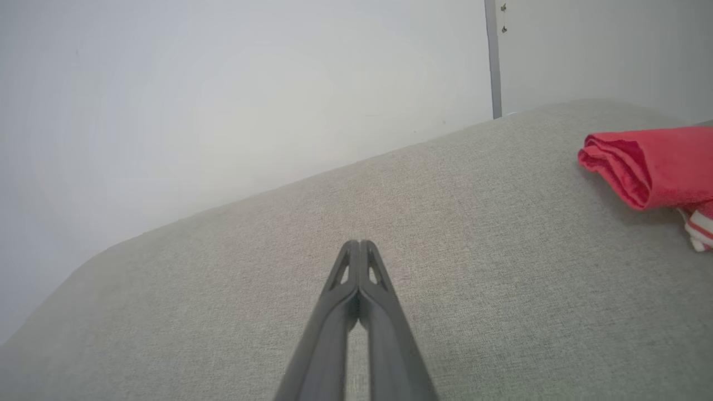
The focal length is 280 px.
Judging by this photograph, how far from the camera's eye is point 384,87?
57.1 cm

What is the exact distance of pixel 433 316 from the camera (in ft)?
0.65

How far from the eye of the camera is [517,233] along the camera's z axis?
0.23 meters

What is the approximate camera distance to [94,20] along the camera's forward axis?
1.589 feet

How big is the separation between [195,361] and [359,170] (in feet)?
0.98

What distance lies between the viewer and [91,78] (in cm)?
55.5

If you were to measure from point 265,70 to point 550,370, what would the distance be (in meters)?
0.62

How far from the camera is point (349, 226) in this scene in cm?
30.6

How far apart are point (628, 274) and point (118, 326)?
0.50 metres

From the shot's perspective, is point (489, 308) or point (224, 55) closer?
point (489, 308)

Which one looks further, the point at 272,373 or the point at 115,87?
the point at 115,87

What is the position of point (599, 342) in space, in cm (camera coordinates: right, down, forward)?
(14.3, 8.3, 15.2)

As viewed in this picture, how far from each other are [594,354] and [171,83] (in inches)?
29.58

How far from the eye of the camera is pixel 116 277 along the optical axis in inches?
16.86

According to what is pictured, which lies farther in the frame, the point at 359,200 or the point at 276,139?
the point at 276,139

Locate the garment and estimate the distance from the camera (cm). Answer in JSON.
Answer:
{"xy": [651, 164], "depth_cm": 18.0}

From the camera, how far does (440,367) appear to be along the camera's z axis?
0.17 m

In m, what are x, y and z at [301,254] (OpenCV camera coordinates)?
(-0.058, 0.059, 0.298)
